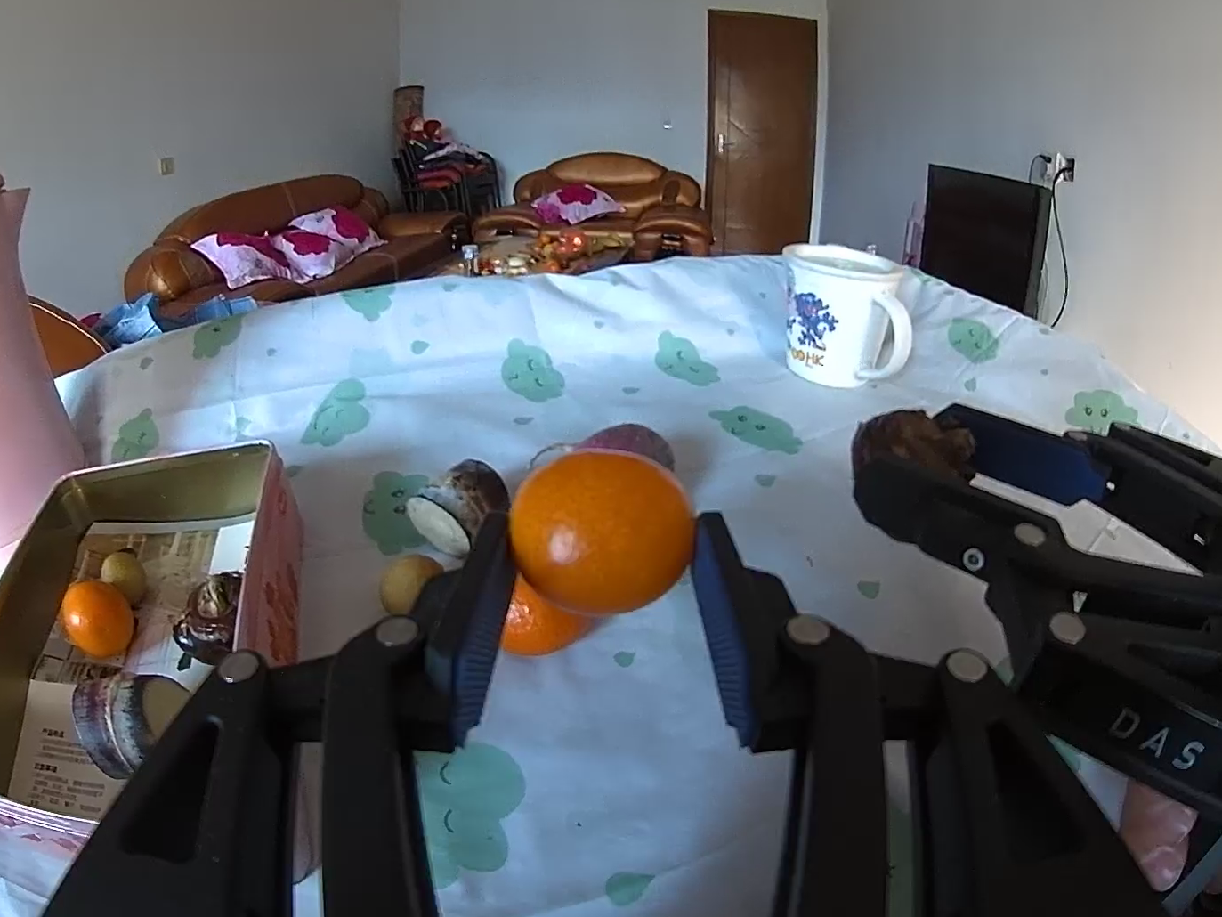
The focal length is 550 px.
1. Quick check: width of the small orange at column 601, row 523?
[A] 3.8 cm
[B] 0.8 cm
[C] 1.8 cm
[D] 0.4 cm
A
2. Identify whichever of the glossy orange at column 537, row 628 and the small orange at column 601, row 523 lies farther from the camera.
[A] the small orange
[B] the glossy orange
B
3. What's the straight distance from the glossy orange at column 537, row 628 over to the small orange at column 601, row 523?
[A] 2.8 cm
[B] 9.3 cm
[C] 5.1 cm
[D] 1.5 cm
B
